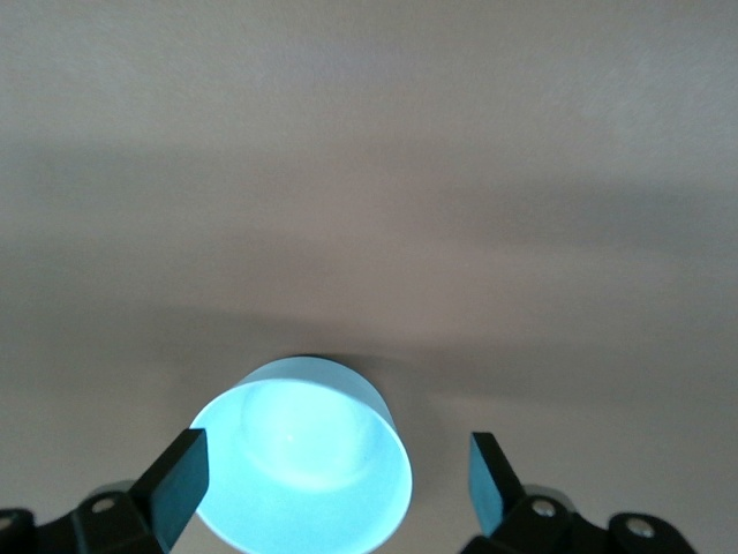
**Of the spot at column 567, row 233 and the spot at column 665, row 507, which lies nearer to the camera?**
the spot at column 567, row 233

**Quick one: depth of the spot at column 42, row 358? Roughly is fine.**
about 262 mm

**How far is the spot at column 332, row 326 away from the spot at column 42, row 358? Roughly is fine.**
about 176 mm

**How far is the spot at column 332, row 326 from where the picture was taken? Roughly is fine.**
about 245 mm

**From the spot at column 567, row 233, how far is the spot at column 191, row 327? Roughly is fine.**
about 207 mm

**Tell me the distance from the viewpoint to the spot at column 132, row 37. Roughly is fine.**
about 204 mm

**Based on this photo, what's the distance between the spot at column 339, row 197 and the spot at column 132, row 37? Roughly is fine.**
about 120 mm

